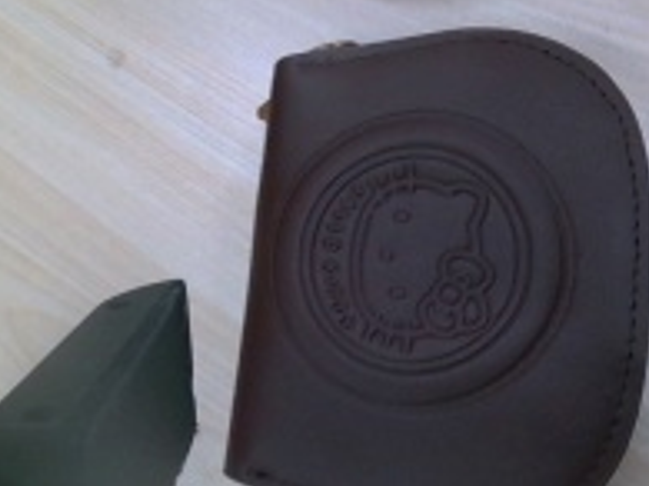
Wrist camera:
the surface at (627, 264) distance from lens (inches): 5.4
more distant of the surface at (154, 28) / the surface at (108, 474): surface at (154, 28)
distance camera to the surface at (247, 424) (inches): 6.2
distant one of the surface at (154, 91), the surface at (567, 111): surface at (154, 91)
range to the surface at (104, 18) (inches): 9.0
